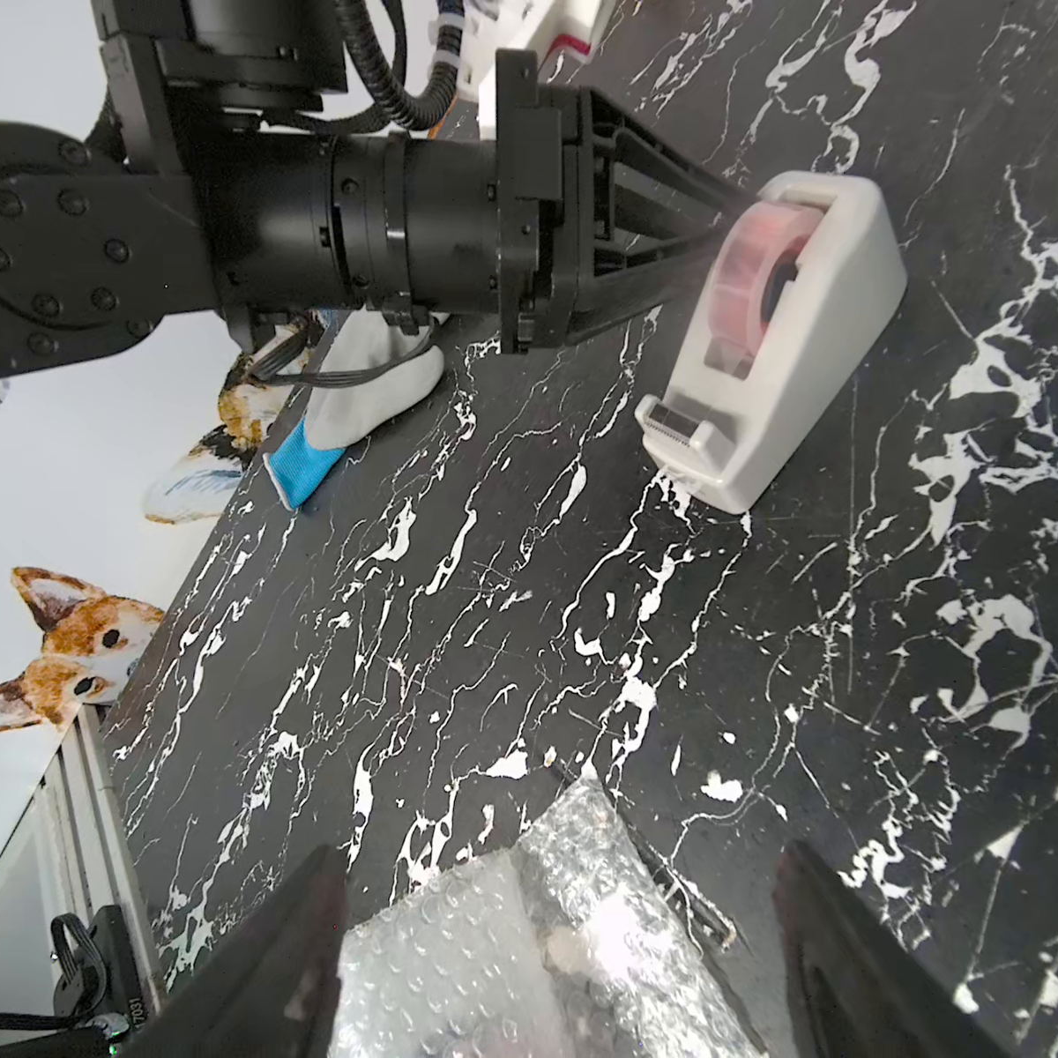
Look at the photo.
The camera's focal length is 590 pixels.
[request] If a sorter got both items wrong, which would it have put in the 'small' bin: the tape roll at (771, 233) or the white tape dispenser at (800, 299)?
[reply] the white tape dispenser
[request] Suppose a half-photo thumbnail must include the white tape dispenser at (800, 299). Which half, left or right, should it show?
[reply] right
